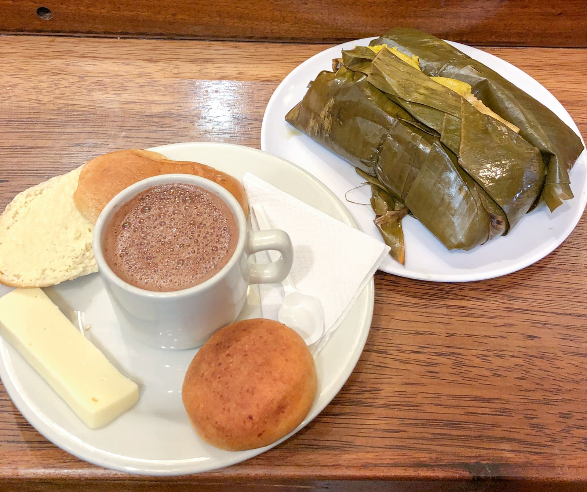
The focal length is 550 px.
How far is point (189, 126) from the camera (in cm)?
46.8
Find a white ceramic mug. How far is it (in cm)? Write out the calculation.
Position in the image: (202, 297)
Edge pixels: (112, 303), (290, 245)
Span in the image = sqrt((290 - 112)^2 + (303 - 245)^2) = 187 px
True span: about 10.0 cm
Distance = focal length * true span / span in the image = 550 * 10.0 / 187 = 29.4 cm
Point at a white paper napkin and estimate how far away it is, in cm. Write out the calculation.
Position in the image: (316, 255)
Edge pixels: (249, 172), (352, 304)
Span in the image = sqrt((352 - 249)^2 + (304 - 172)^2) = 167 px
True span: about 10.6 cm
Distance = focal length * true span / span in the image = 550 * 10.6 / 167 = 34.9 cm
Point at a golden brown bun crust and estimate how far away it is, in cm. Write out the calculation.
Position in the image: (135, 171)
Edge pixels: (78, 181), (235, 178)
Span in the image = sqrt((235 - 78)^2 + (181 - 178)^2) = 157 px
True span: about 10.0 cm
Distance = focal length * true span / span in the image = 550 * 10.0 / 157 = 35.0 cm
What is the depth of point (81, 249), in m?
0.339
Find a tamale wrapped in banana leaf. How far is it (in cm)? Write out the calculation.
Position in the image: (398, 156)
Edge pixels: (310, 86), (497, 234)
Span in the image = sqrt((497 - 310)^2 + (234 - 86)^2) = 238 px
True span: about 18.1 cm
Distance = focal length * true span / span in the image = 550 * 18.1 / 238 = 41.8 cm
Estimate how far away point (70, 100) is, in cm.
48.1
